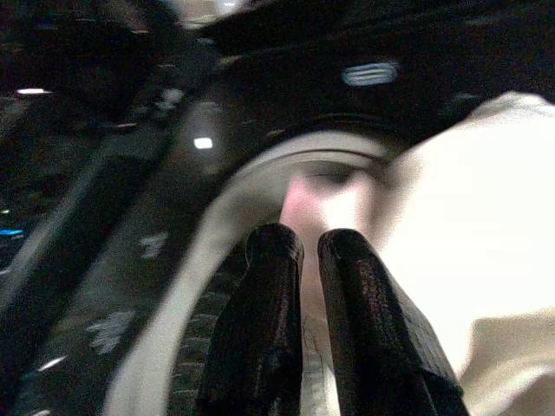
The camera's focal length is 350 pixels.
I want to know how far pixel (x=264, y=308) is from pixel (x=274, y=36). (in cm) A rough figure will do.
around 33 cm
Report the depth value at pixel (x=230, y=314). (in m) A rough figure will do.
around 0.07 m
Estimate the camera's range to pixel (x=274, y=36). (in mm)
around 341 mm
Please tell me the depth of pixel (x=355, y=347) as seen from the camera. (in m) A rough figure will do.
around 0.06 m
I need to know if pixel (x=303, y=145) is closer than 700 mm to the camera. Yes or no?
yes
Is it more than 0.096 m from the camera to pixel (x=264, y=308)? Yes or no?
no
